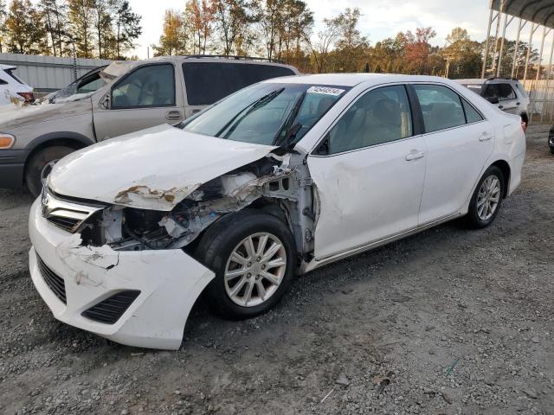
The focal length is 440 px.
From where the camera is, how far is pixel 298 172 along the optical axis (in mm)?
3002

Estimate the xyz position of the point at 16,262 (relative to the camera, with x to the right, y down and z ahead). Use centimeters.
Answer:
(-224, 47, 375)

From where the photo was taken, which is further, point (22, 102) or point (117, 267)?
point (22, 102)

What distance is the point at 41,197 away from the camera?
3.03m

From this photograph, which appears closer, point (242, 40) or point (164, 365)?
point (164, 365)

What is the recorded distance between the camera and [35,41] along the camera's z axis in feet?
105

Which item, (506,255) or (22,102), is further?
(22,102)

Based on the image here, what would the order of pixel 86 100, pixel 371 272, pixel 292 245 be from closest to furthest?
pixel 292 245 → pixel 371 272 → pixel 86 100

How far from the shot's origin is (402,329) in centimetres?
289

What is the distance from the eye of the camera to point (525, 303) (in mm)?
3277

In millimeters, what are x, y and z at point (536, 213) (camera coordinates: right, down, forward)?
(3194, 80, 5395)

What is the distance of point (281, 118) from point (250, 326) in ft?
5.21

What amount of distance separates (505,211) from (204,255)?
4.41 meters

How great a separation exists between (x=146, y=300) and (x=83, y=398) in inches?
22.2

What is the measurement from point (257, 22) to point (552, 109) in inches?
795

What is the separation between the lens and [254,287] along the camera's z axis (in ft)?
9.67

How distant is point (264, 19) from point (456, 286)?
104ft

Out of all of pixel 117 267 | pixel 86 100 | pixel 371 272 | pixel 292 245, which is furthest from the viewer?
pixel 86 100

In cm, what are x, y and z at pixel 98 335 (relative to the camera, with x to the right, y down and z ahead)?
(-109, 78, 267)

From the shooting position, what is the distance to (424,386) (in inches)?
93.2

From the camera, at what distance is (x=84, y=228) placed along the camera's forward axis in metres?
2.52

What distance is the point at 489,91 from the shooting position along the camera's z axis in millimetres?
11531

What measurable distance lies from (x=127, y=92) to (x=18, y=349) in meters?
4.12
